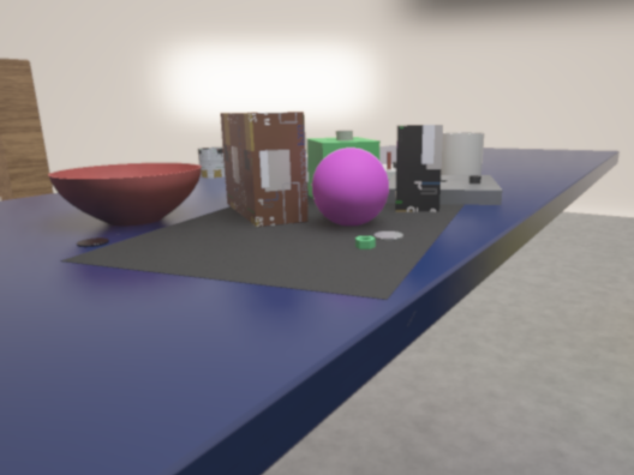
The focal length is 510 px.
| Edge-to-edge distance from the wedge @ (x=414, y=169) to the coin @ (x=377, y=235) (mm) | 93 millimeters |
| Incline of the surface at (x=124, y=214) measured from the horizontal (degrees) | 40° |
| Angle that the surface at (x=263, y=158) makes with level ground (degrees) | 90° |
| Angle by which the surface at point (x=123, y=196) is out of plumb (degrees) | 30° |
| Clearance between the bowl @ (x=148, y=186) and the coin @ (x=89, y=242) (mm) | 30 millimeters |
